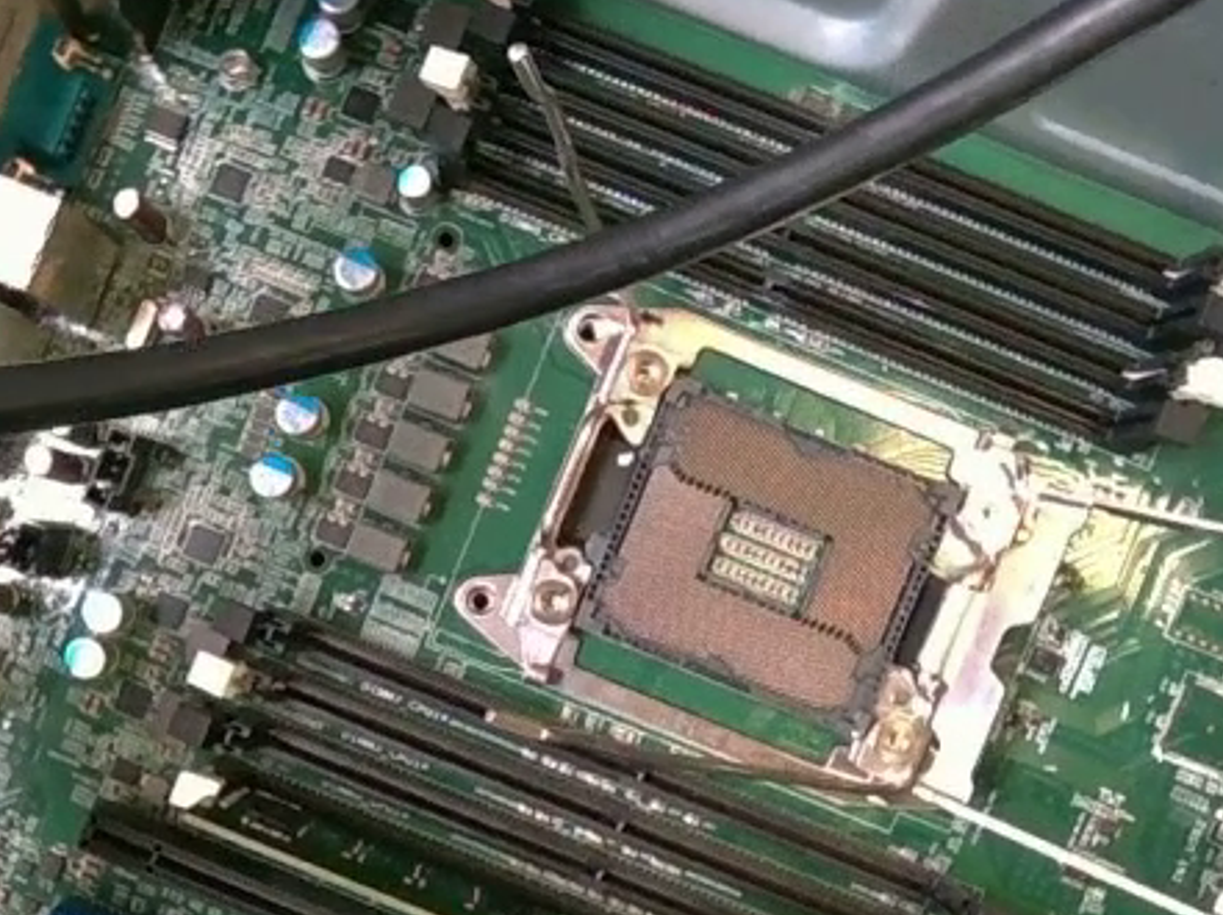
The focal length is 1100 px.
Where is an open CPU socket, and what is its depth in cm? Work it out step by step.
Position in the image: (788, 550)
Opposite edges: (690, 748), (842, 376)
Size in pixels = √((842 − 690)² + (748 − 376)²) = 402 px
Real size ≈ 7.7 cm
Depth = focal length × real size ÷ size in pixels = 1100 × 7.7 ÷ 402 = 21.1 cm
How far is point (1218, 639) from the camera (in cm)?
20.9
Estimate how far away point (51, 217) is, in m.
0.183
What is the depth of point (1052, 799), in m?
0.210
